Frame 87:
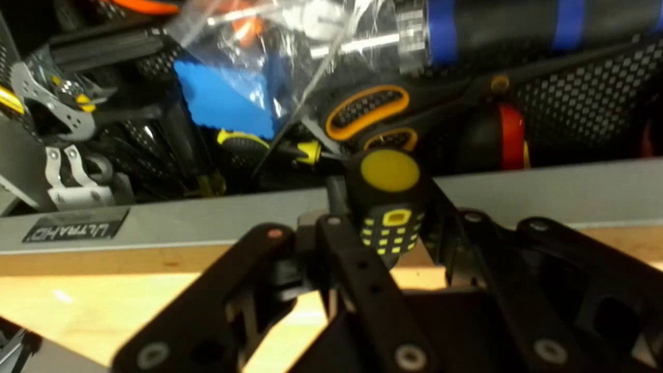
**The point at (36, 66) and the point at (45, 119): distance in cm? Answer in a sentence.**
The point at (36, 66) and the point at (45, 119) are 3.9 centimeters apart.

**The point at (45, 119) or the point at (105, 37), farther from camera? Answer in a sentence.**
When the point at (45, 119) and the point at (105, 37) are compared by camera distance, the farther is the point at (45, 119).

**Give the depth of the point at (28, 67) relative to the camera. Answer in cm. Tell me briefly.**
The camera depth at the point at (28, 67) is 23.6 centimeters.

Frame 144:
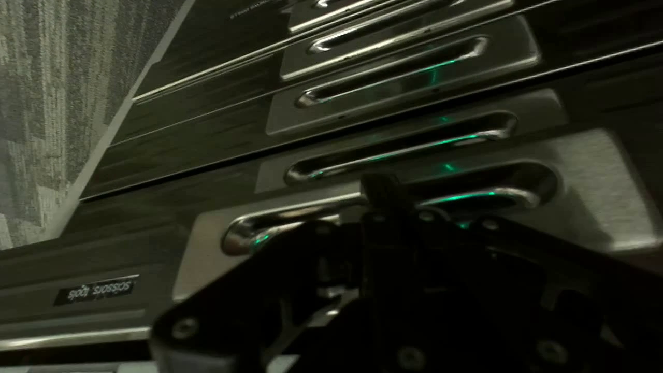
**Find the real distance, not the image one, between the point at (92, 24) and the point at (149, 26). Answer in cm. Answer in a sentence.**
The real-world distance between the point at (92, 24) and the point at (149, 26) is approximately 16.1 centimeters.

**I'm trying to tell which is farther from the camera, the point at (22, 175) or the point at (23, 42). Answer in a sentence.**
Out of the point at (22, 175) and the point at (23, 42), the one further from the camera is the point at (22, 175).

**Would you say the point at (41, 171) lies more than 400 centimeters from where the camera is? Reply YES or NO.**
NO

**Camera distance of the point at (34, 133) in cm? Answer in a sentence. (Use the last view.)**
Measured from the camera, the point at (34, 133) is 143.2 centimeters away.

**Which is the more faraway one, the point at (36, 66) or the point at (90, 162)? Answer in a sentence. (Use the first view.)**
Comparing how far the point at (36, 66) and the point at (90, 162) are from the camera, the farther is the point at (90, 162).

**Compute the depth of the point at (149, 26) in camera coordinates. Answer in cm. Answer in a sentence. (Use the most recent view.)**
The range from the camera to the point at (149, 26) is 105.4 centimeters.

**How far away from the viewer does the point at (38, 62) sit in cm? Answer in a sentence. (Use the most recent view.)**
The distance from the camera to the point at (38, 62) is 118.2 centimeters.

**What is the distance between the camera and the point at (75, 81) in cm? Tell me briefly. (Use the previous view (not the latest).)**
The point at (75, 81) is at a depth of 24.6 centimeters.

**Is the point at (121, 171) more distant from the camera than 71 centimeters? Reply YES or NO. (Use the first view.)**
NO

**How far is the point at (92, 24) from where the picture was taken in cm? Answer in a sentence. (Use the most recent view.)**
The z-distance from the camera to the point at (92, 24) is 106.1 centimeters.

